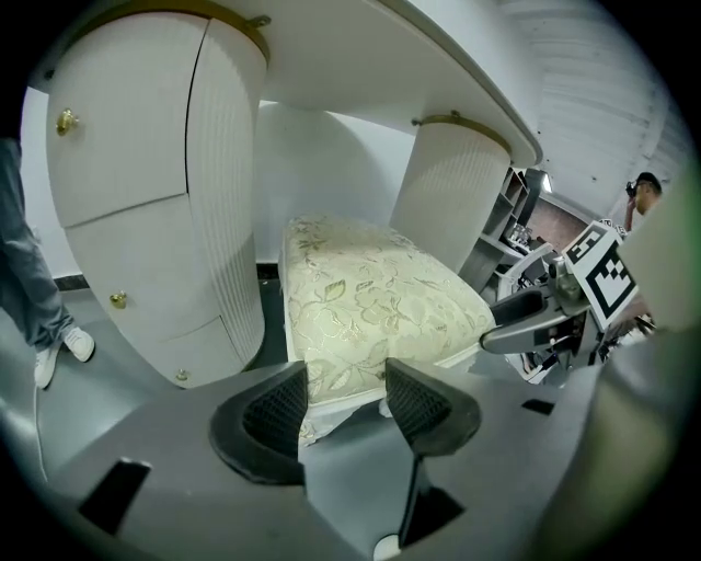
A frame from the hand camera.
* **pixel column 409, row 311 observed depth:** 13 centimetres
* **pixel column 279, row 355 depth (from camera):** 52 centimetres
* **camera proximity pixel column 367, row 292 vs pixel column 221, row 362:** Pixel column 367, row 292
